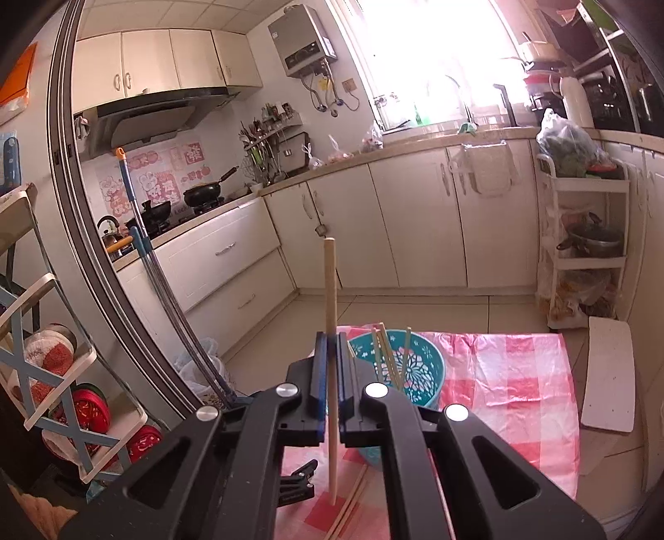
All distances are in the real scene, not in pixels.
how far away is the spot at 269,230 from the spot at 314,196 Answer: The actual distance between the spot at 314,196 and the spot at 269,230 is close to 0.39 m.
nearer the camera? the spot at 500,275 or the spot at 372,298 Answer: Checking the spot at 500,275 against the spot at 372,298, the one with less depth is the spot at 500,275.
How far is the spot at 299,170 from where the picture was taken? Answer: The camera's distance to the spot at 299,170 comes out to 1.70 m.
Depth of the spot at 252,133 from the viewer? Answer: The spot at 252,133 appears at a camera distance of 1.73 m.
